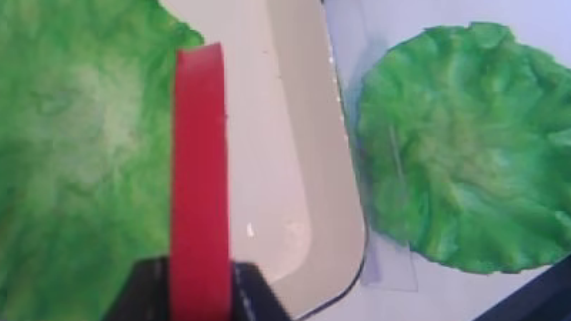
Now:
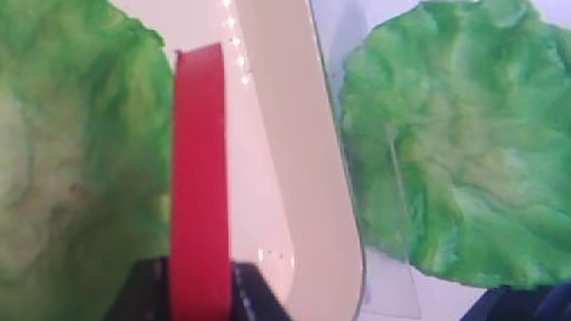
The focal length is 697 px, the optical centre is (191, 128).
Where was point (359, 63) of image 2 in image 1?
[375, 79]
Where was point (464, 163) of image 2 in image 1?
[460, 162]
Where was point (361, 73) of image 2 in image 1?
[377, 87]
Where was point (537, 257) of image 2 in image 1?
[522, 245]
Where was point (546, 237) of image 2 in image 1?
[527, 227]
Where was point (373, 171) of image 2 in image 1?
[383, 168]
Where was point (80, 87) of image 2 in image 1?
[141, 67]
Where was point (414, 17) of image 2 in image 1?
[420, 41]
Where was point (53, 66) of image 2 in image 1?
[123, 50]
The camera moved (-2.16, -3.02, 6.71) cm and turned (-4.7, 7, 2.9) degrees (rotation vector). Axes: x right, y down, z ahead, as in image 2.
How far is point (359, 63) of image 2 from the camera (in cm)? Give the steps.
In image 1: (375, 79)
Lens distortion: small
Corrected for the turn = (375, 79) rotated by (4.7, -7, -2.9) degrees = (284, 16)
Disparity in x = 284 - 359 = -75 px
Pixels from centre = 284 - 191 = 93 px
Depth = (focal length * move right - pixels from centre * move ahead) / disparity = (697 * (-2.16) - 93 * 6.71) / (-75) = (-1505.52 - 624.03) / (-75) = -2129.55 / (-75) = 28.4 cm
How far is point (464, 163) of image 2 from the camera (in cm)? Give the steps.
In image 1: (460, 162)
Lens distortion: small
Corrected for the turn = (460, 162) rotated by (4.7, -7, -2.9) degrees = (366, 94)
Disparity in x = 366 - 464 = -98 px
Pixels from centre = 366 - 191 = 175 px
Depth = (focal length * move right - pixels from centre * move ahead) / disparity = (697 * (-2.16) - 175 * 6.71) / (-98) = (-1505.52 - 1174.25) / (-98) = -2679.77 / (-98) = 27.3 cm
